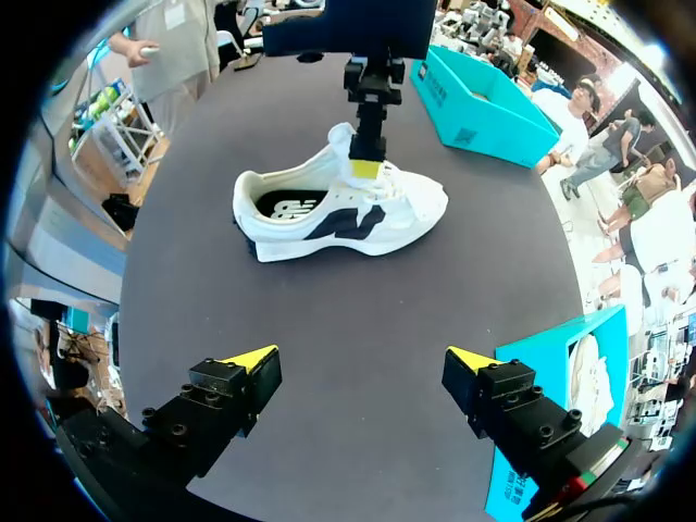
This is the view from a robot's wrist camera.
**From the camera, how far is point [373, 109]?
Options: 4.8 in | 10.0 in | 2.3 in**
4.8 in

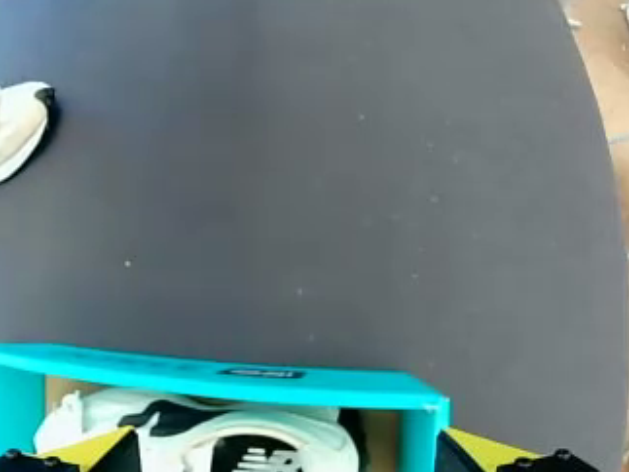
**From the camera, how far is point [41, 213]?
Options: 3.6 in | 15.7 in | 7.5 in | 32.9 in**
15.7 in

